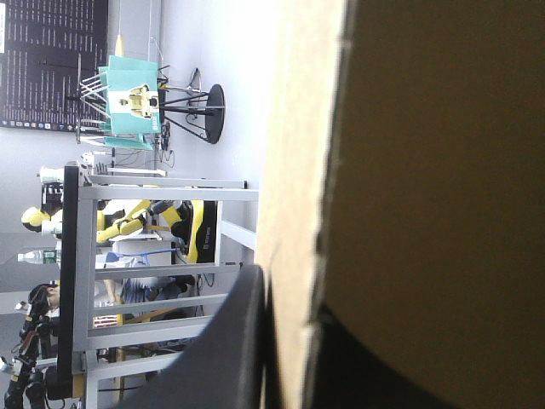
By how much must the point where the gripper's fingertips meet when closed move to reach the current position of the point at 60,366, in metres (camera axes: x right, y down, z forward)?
(-0.745, 0.625, 1.402)

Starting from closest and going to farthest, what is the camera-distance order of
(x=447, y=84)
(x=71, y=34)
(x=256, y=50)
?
(x=447, y=84), (x=256, y=50), (x=71, y=34)

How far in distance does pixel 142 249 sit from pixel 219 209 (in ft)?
3.875

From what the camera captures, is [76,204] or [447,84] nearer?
[447,84]

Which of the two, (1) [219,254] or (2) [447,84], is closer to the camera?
(2) [447,84]

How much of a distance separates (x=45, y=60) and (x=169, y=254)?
104.10 inches

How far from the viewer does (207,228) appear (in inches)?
126.51

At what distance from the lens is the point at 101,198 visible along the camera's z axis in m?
1.572

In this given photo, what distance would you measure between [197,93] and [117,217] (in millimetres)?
1407

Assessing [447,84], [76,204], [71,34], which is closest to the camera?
[447,84]

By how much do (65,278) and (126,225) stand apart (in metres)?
1.632

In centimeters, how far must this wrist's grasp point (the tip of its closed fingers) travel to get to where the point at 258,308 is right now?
2.8

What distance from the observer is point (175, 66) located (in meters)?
4.838

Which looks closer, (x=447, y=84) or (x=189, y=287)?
(x=447, y=84)

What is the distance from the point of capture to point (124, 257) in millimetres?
3633

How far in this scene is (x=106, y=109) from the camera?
3.118 meters

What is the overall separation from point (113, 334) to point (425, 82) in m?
1.794

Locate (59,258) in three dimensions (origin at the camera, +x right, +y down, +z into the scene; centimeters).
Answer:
(-99.3, 35.7, 201.4)

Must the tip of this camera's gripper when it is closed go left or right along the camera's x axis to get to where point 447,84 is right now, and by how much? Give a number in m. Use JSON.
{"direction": "right", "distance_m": 0.031}

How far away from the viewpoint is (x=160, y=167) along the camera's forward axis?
5.324 metres

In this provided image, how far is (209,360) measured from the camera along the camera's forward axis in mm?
72

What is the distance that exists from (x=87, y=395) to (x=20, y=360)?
0.280m

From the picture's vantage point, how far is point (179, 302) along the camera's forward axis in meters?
2.597

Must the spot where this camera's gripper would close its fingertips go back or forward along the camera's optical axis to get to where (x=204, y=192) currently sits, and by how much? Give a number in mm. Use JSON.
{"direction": "forward", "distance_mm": 1650}

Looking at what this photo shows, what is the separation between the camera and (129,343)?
1.659 m

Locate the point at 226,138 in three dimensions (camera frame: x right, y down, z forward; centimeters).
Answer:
(-33.0, -35.2, 329.4)

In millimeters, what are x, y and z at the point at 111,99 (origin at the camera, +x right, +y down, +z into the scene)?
(-1148, -612, 3083)
